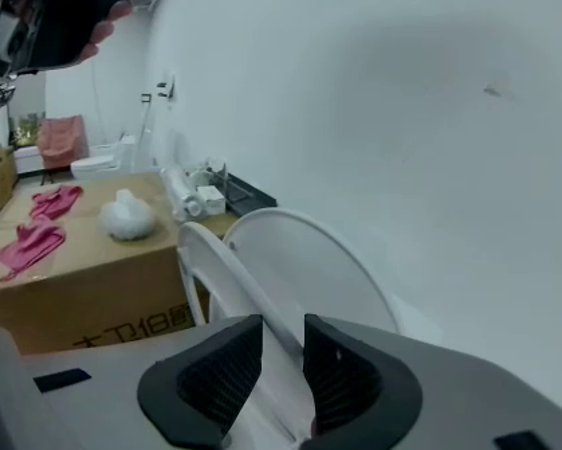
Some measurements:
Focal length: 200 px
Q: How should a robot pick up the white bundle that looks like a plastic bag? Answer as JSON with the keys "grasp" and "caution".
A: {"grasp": "pinch the gathered top of the bundle and lift slowly", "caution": "use a gentle grip, as thin plastic could tear and the contents are not visible"}
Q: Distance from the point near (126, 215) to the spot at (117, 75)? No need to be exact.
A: ~135 inches
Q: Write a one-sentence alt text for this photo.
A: A gripper with two black ribbed fingers points toward white rounded panels against a pale wall, with a cluttered cardboard box nearby.
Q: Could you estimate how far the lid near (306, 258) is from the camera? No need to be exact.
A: ~9 inches
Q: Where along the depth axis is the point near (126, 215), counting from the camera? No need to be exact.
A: ~16 inches
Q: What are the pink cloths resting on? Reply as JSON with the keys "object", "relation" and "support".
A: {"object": "pink cloths", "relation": "on", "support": "cardboard box"}
